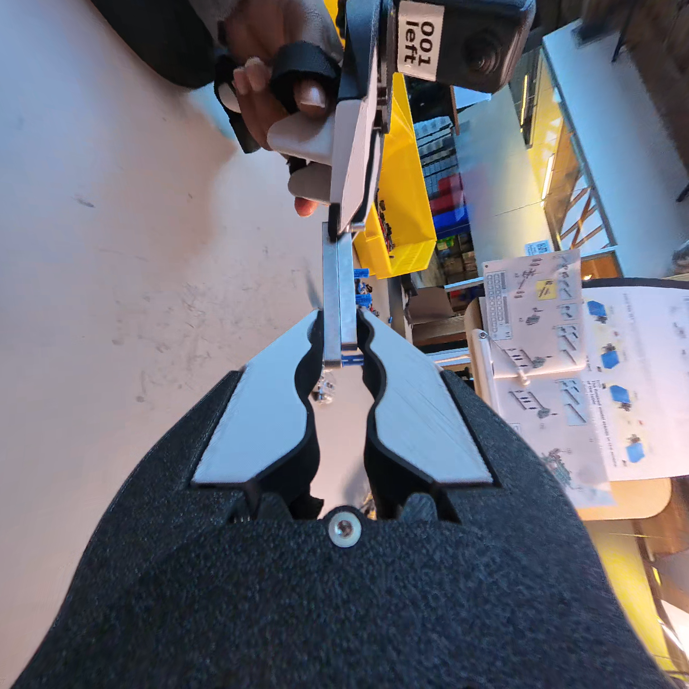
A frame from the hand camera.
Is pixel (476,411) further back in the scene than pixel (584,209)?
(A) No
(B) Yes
A
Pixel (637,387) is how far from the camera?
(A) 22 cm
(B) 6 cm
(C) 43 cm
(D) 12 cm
C
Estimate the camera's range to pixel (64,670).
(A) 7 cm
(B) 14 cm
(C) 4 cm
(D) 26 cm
C
